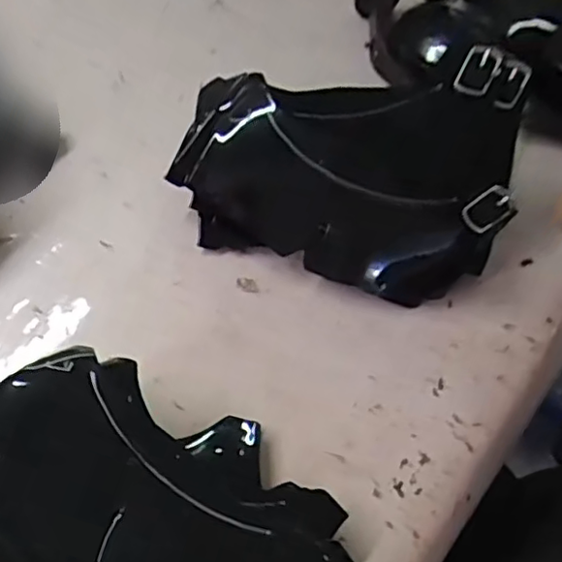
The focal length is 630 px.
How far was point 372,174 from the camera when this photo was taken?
1.319 ft

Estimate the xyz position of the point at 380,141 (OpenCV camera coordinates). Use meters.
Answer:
(0.055, -0.078, 0.414)

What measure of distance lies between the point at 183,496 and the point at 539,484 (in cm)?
29.4

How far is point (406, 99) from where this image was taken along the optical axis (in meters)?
0.427

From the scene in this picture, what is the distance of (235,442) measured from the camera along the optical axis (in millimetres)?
355

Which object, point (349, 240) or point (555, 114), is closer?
point (349, 240)

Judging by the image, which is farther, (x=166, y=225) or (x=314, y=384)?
(x=166, y=225)

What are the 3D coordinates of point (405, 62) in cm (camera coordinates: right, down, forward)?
(8.3, -15.0, 51.1)

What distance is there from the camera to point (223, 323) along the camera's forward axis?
16.05 inches

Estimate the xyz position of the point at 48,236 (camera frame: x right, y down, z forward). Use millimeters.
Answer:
(-163, -30, 431)

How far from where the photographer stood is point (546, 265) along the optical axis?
0.449m

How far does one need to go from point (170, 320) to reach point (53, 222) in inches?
4.59

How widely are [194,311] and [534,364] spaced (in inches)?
8.47

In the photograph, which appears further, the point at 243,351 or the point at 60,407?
the point at 243,351

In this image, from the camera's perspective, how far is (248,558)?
0.274 metres

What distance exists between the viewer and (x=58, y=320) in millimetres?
391

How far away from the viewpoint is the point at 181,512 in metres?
0.282

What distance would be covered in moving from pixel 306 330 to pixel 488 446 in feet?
0.418

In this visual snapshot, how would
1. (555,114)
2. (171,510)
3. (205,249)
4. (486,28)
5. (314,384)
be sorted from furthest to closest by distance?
(486,28), (555,114), (205,249), (314,384), (171,510)

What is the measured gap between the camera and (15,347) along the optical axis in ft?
1.251

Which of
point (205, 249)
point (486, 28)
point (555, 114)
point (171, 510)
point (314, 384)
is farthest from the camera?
point (486, 28)

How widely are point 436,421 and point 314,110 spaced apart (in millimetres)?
207

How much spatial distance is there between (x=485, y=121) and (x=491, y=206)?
6.0cm
